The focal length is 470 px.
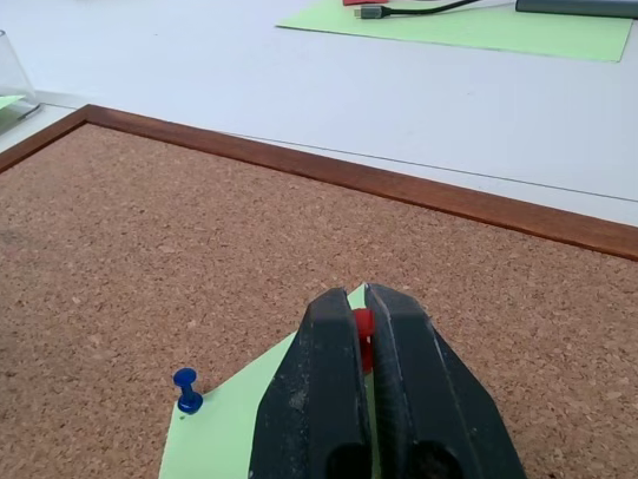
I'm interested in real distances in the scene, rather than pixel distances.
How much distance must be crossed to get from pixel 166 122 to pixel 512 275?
8.81 inches

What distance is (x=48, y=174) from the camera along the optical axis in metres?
0.263

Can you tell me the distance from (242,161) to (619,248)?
0.180m

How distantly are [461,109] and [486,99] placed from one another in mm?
21

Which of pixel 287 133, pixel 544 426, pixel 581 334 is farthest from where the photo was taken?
pixel 287 133

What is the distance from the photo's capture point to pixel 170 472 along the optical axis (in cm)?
12.9

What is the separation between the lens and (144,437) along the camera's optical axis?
13.8cm

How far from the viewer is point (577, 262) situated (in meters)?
0.177

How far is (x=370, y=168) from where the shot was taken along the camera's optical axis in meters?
0.233

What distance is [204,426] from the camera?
138 mm

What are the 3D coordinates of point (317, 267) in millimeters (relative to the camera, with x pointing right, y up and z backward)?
(-1, -11, -187)

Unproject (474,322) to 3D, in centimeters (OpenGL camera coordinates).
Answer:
(5.3, -2.9, -16.0)

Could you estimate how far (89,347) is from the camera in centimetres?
16.5

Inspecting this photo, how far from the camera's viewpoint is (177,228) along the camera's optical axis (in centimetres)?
21.4

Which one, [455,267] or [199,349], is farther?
[455,267]

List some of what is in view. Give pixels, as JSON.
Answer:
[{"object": "red pushpin", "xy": [363, 326]}]

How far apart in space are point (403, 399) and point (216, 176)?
20.0 centimetres

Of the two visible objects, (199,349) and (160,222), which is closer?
(199,349)
